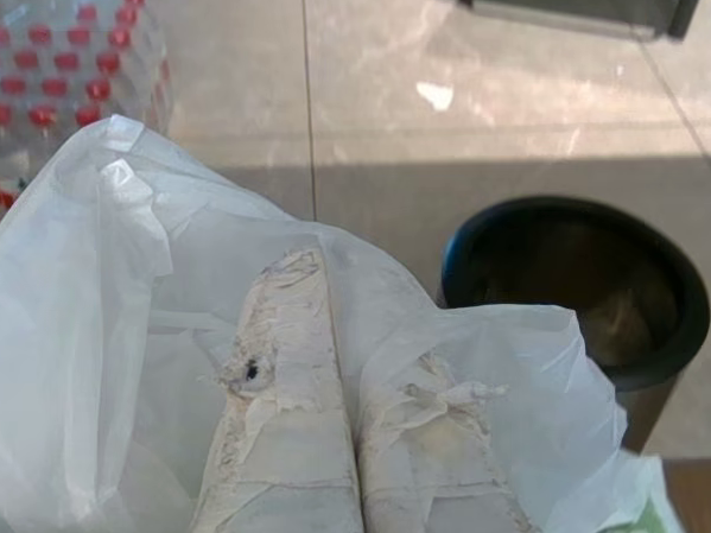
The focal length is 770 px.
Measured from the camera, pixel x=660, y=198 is 4.0 feet away.
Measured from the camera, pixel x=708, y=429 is 3.1 feet away.
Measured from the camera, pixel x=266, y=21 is 5.2 feet away.
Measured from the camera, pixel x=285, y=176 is 4.1 feet away.
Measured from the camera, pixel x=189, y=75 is 4.7 feet away.
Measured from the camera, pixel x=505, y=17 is 5.3 feet away.
